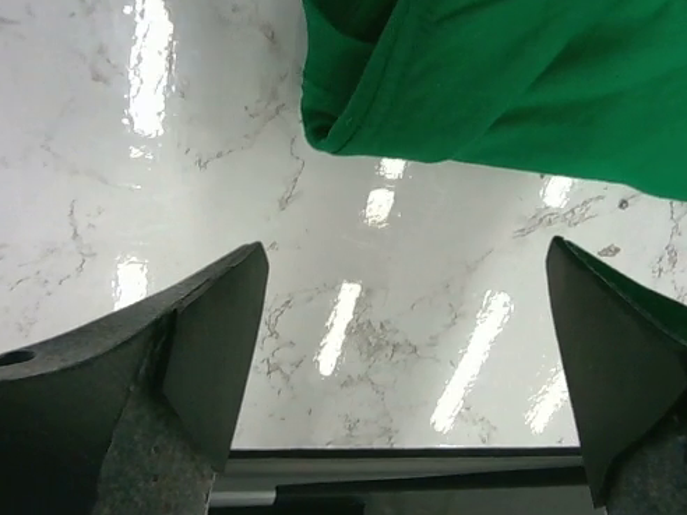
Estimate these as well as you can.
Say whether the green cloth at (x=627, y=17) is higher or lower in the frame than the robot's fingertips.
Higher.
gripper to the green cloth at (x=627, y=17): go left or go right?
Right.
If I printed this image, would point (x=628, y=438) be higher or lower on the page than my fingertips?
Lower.
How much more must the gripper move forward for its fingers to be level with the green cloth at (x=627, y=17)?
7.6 cm.
